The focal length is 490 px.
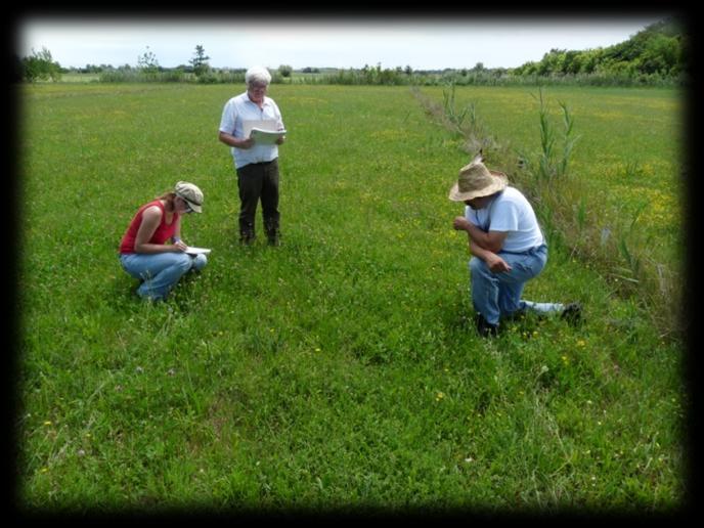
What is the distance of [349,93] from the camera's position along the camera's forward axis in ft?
133

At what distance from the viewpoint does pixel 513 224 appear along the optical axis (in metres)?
3.96

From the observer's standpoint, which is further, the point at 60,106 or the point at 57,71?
the point at 57,71

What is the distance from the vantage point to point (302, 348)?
416 centimetres

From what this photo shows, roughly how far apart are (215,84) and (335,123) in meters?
42.8

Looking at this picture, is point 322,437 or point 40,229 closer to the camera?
point 322,437

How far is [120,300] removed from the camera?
4.70 metres

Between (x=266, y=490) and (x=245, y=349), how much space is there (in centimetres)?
147

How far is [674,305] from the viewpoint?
4262 millimetres

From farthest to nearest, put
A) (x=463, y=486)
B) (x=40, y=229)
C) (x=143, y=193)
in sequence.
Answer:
(x=143, y=193) > (x=40, y=229) > (x=463, y=486)

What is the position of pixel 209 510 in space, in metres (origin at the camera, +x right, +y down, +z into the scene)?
(-0.79, 1.36, 2.72)

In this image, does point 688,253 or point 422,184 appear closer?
point 688,253

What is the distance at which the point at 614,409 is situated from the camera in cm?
341

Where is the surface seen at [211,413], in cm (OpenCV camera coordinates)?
(-98, 104, 342)

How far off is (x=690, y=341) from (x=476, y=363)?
1.81 metres

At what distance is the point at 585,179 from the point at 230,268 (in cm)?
834

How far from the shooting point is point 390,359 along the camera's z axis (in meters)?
4.07

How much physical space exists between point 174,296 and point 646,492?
408cm

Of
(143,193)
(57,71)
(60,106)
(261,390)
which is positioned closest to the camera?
(261,390)

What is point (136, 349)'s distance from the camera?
3971 mm

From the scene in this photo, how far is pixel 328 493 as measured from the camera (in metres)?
2.81

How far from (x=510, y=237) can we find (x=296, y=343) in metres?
2.03

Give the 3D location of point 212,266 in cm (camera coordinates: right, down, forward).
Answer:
(-155, 3, 546)
